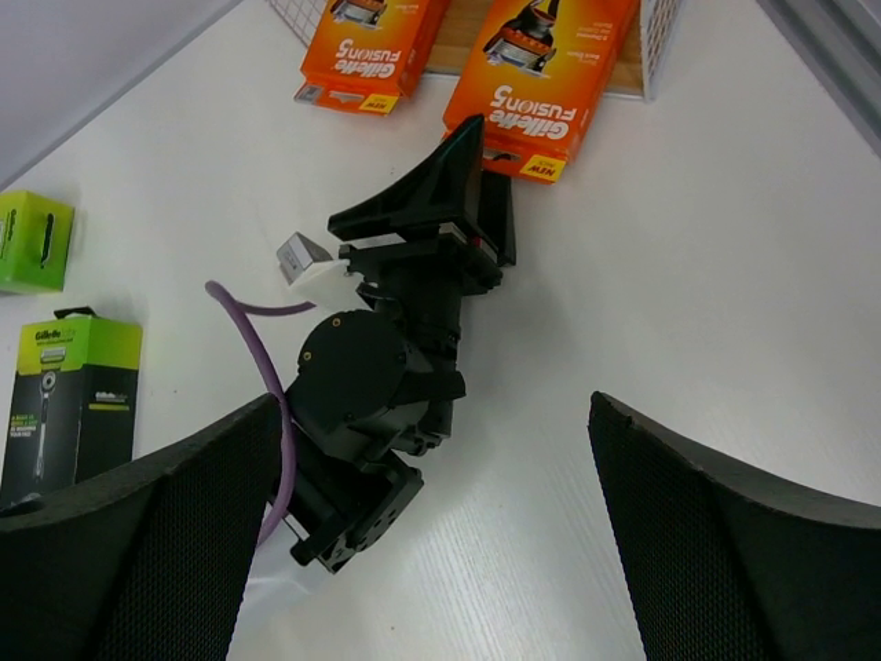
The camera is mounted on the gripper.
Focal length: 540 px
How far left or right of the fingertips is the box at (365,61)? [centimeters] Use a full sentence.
Laterally, the box at (365,61) lies away from the gripper tips by 5.4 cm to the left.
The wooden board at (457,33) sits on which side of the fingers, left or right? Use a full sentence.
Compared with the jaws, the wooden board is off to the right.
